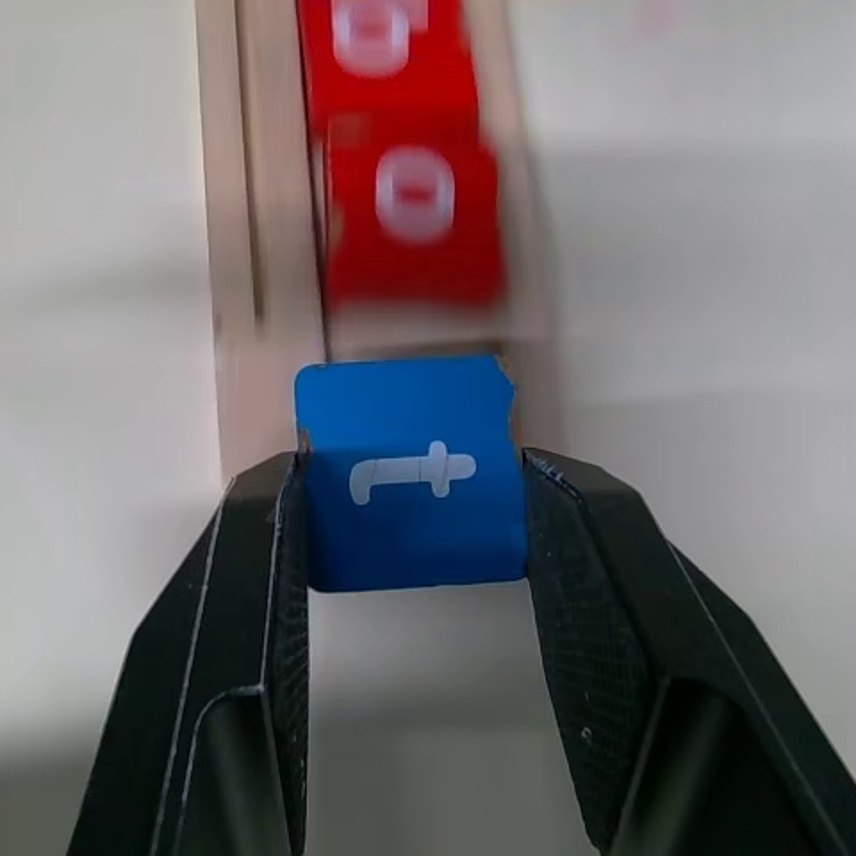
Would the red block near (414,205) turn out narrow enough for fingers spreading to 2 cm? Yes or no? No
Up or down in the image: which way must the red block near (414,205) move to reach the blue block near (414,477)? Down
